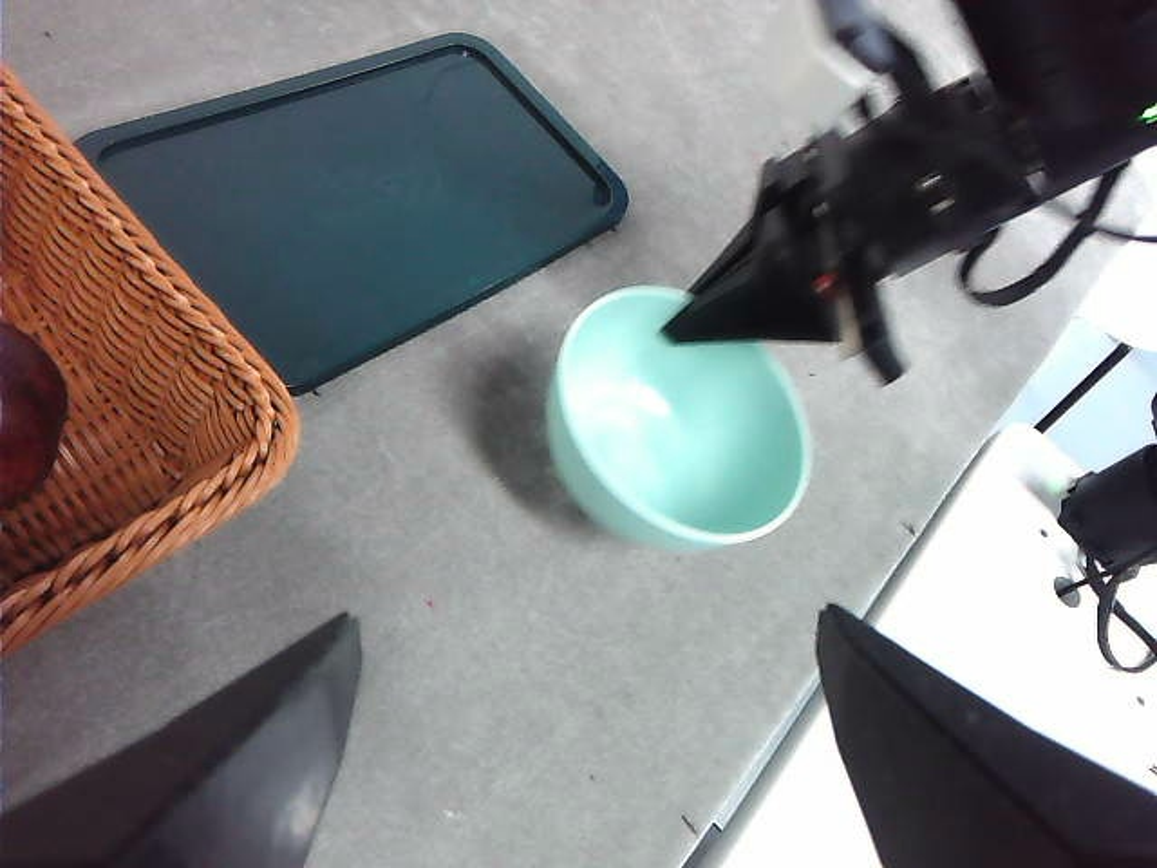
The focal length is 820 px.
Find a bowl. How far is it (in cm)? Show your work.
Position in the image: (677, 424)
Edge pixels: (546, 417), (803, 417)
Size in pixels = 803 − 546 = 257 px
True size ≈ 12.0 cm
Distance from the camera = focal length × true size ÷ size in pixels = 820 × 12.0 ÷ 257 = 38.3 cm
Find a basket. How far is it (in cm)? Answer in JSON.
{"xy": [163, 416], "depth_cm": 32.2}
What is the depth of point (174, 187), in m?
0.396
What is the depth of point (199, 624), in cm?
31.1
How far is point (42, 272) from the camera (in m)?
0.332
